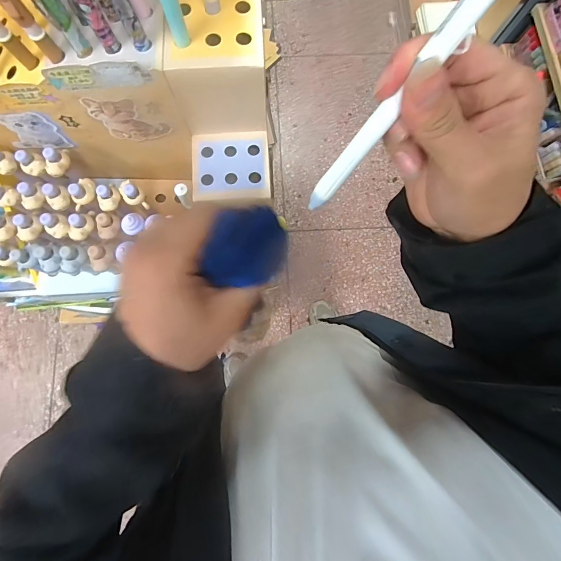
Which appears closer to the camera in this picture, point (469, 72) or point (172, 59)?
point (469, 72)

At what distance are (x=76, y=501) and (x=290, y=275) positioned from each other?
1.305m

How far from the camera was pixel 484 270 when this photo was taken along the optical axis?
0.228 meters

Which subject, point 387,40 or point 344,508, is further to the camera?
point 387,40

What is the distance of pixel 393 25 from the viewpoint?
1504mm

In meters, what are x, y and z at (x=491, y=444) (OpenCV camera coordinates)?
(0.134, 0.100, 0.258)

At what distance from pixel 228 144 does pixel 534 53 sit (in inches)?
48.81

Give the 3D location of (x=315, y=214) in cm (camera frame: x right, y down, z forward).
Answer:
(14.3, -30.0, 151.5)

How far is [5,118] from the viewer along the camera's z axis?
0.273m

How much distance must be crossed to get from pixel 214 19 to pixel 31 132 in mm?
190

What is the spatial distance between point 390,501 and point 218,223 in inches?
7.74

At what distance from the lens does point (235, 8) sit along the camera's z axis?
235mm

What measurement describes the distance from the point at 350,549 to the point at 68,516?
168 millimetres

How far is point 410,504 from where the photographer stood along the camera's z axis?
0.238 meters

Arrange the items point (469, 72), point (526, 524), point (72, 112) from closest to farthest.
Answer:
point (469, 72) → point (526, 524) → point (72, 112)

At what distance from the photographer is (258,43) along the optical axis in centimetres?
23.3

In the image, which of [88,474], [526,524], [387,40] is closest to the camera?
[526,524]

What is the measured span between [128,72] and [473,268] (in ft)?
0.854

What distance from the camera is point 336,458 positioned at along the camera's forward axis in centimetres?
28.7

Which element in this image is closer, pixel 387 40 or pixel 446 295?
pixel 446 295

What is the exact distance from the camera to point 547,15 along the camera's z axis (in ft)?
3.156

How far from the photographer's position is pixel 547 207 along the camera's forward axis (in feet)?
0.624

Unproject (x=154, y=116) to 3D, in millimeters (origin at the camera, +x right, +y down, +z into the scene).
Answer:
(-107, -141, 285)
